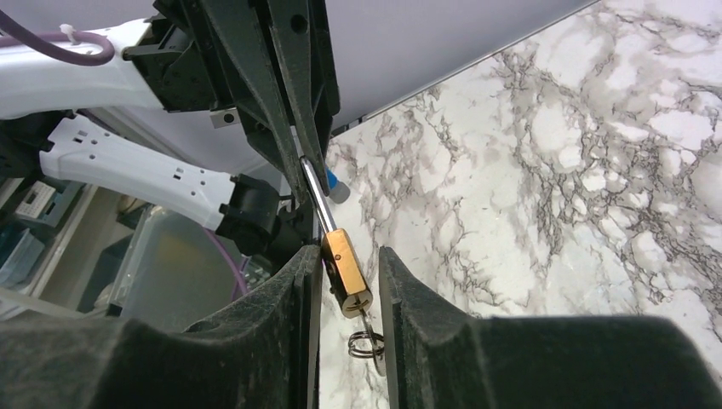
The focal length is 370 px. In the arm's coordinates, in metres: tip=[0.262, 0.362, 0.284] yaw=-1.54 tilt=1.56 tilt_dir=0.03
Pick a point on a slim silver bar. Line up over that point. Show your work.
Slim silver bar: at (314, 185)
Where the gripper would land: (349, 253)
Error right in the image ≈ -0.012 m
Error up in the image ≈ 0.033 m
Image right, in the arm's axes = (cos(yaw), sin(yaw)) = (cos(-1.54), sin(-1.54)) = (0.031, -1.000)
Image up, in the arm's axes = (-sin(yaw), cos(yaw)) = (1.000, 0.031)
Move = error right × image right + error up × image up = -0.012 × (0.031, -1.000) + 0.033 × (1.000, 0.031) = (0.033, 0.013) m
Goal = tip + move = (0.262, 0.362) + (0.033, 0.013) = (0.295, 0.375) m
Length of the move = √(0.033² + 0.013²) = 0.035 m
Lined up before the move (within 0.02 m)? 0.035 ≥ 0.02, so no
